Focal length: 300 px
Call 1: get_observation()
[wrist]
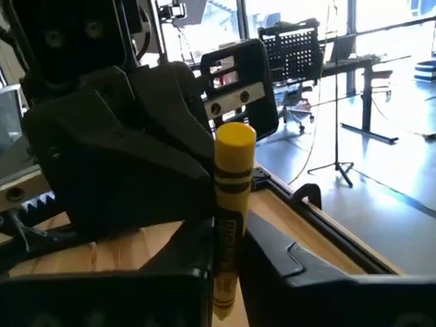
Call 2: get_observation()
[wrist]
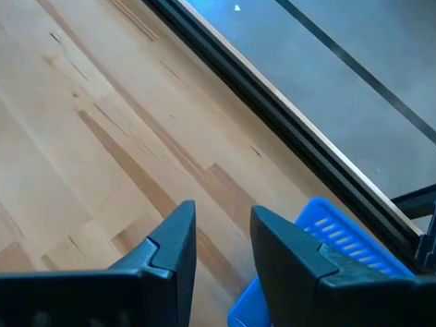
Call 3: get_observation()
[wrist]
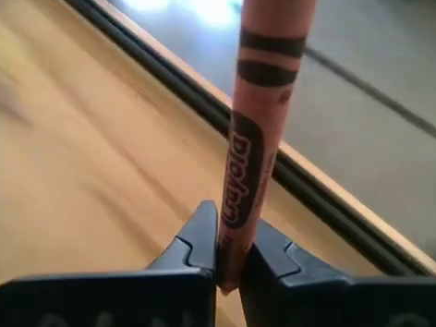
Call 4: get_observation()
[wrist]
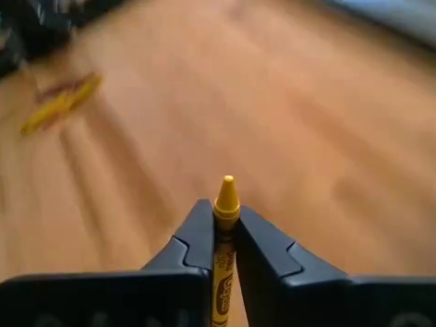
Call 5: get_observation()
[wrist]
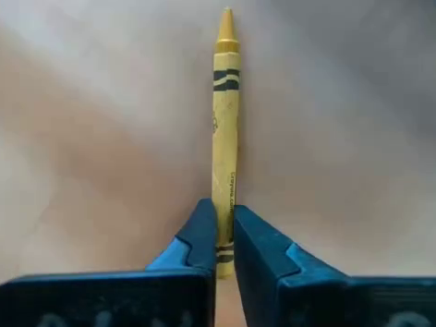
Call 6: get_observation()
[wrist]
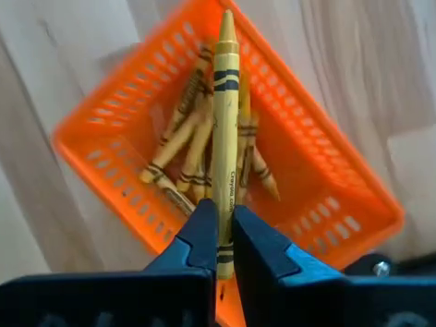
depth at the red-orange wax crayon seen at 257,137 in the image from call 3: 0.05 metres
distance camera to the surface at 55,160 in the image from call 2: 0.25 metres
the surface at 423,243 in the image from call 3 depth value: 1.22 metres
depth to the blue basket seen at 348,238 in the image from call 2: 0.23 metres
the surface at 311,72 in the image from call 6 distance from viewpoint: 0.20 metres
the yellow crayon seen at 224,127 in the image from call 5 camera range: 0.10 metres
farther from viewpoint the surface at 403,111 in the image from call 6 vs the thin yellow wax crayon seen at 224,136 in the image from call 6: the surface at 403,111 in the image from call 6
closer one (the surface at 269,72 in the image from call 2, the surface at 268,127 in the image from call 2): the surface at 268,127 in the image from call 2
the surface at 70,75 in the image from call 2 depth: 0.28 metres
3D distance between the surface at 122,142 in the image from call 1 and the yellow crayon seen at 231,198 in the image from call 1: 0.05 metres
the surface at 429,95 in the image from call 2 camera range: 1.71 metres
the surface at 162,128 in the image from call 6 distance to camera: 0.20 metres
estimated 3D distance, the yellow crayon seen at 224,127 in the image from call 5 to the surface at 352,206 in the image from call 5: 0.06 metres
